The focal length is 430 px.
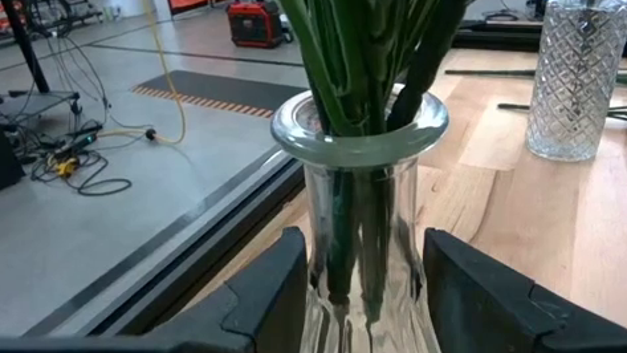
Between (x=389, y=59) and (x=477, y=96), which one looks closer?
(x=389, y=59)

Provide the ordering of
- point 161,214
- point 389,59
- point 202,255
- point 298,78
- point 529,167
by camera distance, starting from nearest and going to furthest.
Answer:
point 389,59 → point 202,255 → point 529,167 → point 161,214 → point 298,78

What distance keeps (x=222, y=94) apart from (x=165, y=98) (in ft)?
1.347

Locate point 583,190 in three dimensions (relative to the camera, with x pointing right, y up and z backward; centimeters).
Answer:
(18.9, -1.0, -29.2)

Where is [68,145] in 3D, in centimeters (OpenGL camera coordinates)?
(-141.1, 18.0, -250.2)

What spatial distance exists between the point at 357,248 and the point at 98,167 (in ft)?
8.082

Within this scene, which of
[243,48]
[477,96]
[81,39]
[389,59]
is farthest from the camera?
[81,39]

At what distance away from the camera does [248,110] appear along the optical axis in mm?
2732

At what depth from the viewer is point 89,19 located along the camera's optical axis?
5.109 m

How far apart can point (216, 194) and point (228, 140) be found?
540 millimetres

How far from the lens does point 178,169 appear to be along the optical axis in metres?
2.193

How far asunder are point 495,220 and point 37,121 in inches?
131.00

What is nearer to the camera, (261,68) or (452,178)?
(452,178)

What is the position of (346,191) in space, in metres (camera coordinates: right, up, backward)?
(0.007, -0.003, -0.085)

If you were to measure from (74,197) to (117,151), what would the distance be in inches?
17.57

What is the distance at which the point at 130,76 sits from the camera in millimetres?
3570

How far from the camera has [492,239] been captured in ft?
0.855

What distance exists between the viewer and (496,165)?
1.086ft

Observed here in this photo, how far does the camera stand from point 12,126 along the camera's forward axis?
100.63 inches

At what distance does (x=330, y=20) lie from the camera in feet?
0.240

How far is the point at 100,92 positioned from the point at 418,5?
3.656 m

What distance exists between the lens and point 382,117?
3.18 inches
